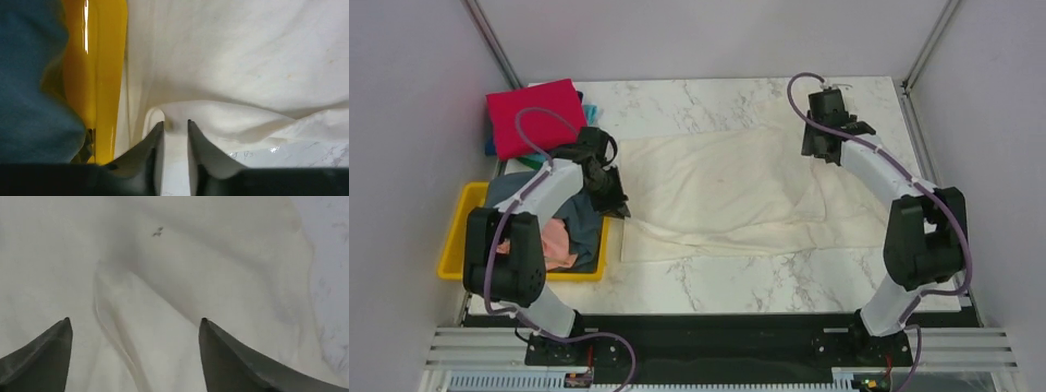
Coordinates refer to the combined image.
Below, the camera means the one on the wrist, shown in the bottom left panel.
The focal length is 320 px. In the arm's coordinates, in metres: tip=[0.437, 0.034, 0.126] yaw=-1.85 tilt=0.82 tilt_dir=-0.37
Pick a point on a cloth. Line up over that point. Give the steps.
Cloth: at (42, 211)
Where the gripper would land: (123, 303)
Gap right in the picture ≈ -0.061 m
Gap up in the picture ≈ 0.072 m
Picture right, in the arm's axes = (cos(yaw), sin(yaw)) = (cos(-1.85), sin(-1.85)) = (-0.276, -0.961)
Picture up, in the arm's axes = (-sin(yaw), cos(yaw)) = (0.961, -0.276)
Move = gap right × picture right + gap up × picture up = -0.061 × (-0.276, -0.961) + 0.072 × (0.961, -0.276) = (0.086, 0.039) m
New position = tip + move = (0.437, 0.034) + (0.086, 0.039) = (0.523, 0.073) m
Length of the move = √(0.086² + 0.039²) = 0.094 m
Lined up to begin with (within 0.02 m)? 0.094 ≥ 0.02, so no
